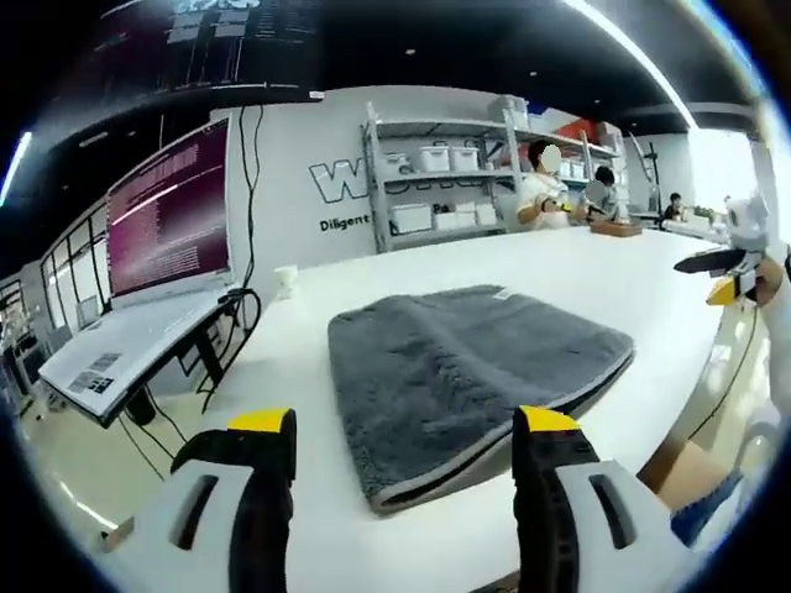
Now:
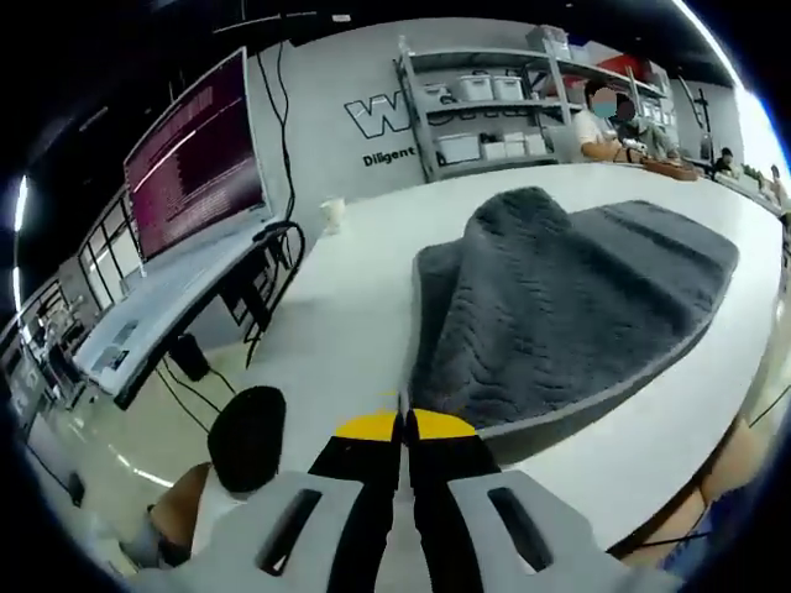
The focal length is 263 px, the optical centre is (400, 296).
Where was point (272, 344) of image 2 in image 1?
[227, 394]
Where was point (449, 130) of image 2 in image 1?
[404, 199]
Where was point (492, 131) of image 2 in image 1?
[445, 202]
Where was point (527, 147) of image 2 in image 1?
[477, 217]
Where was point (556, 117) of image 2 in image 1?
[508, 186]
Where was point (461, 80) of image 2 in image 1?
[421, 151]
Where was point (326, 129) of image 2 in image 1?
[289, 189]
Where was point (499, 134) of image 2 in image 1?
[452, 204]
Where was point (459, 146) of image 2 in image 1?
[411, 216]
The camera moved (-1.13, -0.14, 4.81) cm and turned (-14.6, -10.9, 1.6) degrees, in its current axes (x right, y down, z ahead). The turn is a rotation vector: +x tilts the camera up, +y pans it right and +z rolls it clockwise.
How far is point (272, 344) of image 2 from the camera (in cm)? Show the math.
Same point in image 1: (227, 394)
Lens distortion: too large to triangulate
Depth by eye ≈ 29.8 cm
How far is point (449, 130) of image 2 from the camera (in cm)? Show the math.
Same point in image 1: (404, 199)
Lens distortion: too large to triangulate
Depth by eye ≈ 234.3 cm
